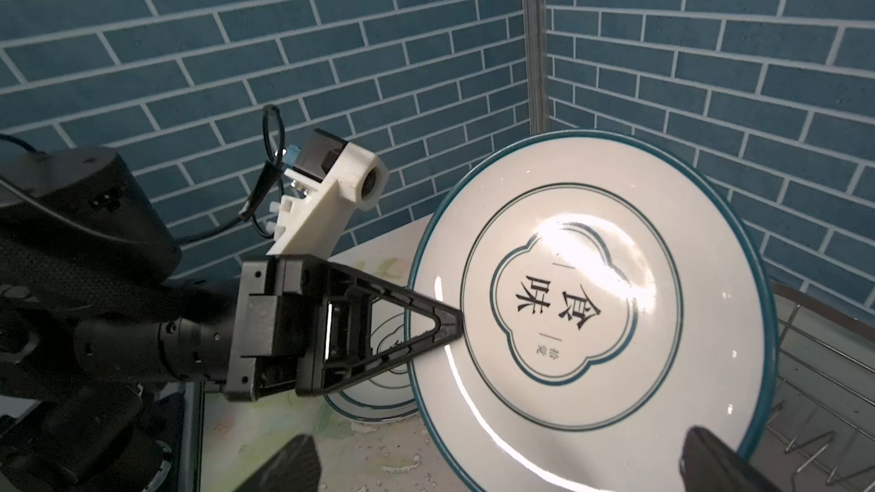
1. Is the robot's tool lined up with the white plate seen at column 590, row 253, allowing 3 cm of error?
no
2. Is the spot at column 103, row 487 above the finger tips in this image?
No.
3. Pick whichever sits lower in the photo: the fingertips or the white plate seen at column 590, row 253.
In the photo, the fingertips appear lower than the white plate seen at column 590, row 253.
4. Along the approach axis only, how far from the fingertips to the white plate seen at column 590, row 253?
100 mm ahead.
